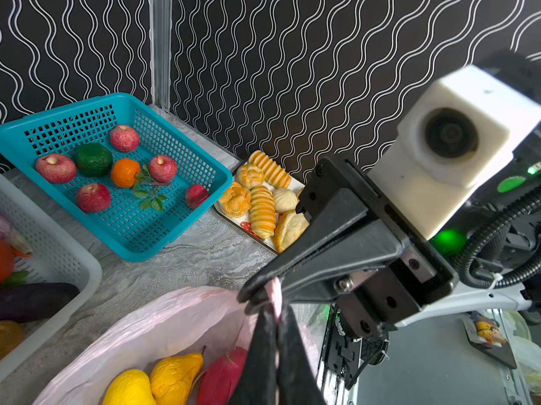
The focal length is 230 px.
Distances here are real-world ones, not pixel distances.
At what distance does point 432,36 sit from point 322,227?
47.5cm

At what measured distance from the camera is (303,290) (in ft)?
0.431

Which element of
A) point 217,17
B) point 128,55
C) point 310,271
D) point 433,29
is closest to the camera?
point 310,271

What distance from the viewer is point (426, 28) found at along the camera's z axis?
38.1cm

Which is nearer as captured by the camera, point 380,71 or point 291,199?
point 380,71

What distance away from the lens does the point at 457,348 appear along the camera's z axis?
0.599 m

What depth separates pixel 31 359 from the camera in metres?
0.347

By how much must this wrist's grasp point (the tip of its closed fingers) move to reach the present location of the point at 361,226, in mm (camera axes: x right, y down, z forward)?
(48, -33, 29)

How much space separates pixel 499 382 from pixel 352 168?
830mm

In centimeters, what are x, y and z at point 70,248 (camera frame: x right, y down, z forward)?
(-28.7, 6.2, 34.2)

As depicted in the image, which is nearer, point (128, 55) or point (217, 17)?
point (217, 17)

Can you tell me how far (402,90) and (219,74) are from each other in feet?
1.539

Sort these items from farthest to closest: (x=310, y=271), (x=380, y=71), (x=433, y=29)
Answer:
1. (x=380, y=71)
2. (x=433, y=29)
3. (x=310, y=271)

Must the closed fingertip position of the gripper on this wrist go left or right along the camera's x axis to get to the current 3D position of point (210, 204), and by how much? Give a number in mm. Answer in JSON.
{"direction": "left", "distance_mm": 124}

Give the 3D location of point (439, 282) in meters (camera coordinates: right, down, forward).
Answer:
(0.092, 0.041, 0.123)

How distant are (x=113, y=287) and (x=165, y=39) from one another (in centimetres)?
60.1

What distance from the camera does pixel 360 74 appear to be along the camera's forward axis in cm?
47.0

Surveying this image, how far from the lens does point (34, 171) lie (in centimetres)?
38.0

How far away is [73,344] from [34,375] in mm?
45

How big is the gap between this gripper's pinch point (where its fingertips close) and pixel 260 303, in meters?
0.011

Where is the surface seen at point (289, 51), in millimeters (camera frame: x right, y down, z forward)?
(44, -328, 506)

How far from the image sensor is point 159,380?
34.1 cm

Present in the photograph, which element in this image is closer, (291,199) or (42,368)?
(42,368)

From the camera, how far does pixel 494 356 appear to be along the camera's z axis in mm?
614

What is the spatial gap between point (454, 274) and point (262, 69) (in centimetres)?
57.8

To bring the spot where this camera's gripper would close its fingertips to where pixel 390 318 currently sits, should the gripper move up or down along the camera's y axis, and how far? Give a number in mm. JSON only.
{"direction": "down", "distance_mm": 21}

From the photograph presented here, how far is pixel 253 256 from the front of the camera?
0.553m
